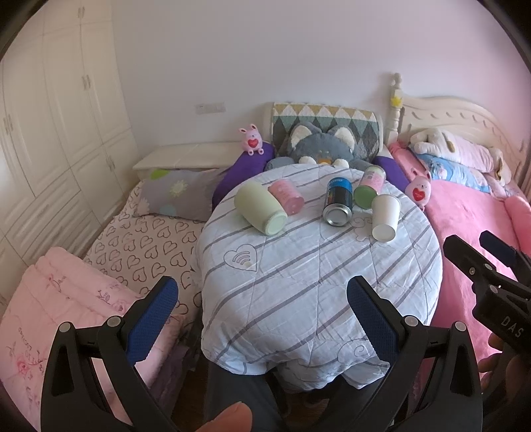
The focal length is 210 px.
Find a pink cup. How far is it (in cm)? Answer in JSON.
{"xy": [282, 189], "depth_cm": 44.8}
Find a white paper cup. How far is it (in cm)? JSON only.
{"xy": [386, 206], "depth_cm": 37.3}
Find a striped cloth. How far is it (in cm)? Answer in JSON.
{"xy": [275, 306], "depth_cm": 30.1}
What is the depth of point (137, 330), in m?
0.063
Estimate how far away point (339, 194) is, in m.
0.415
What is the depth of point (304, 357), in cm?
25.3
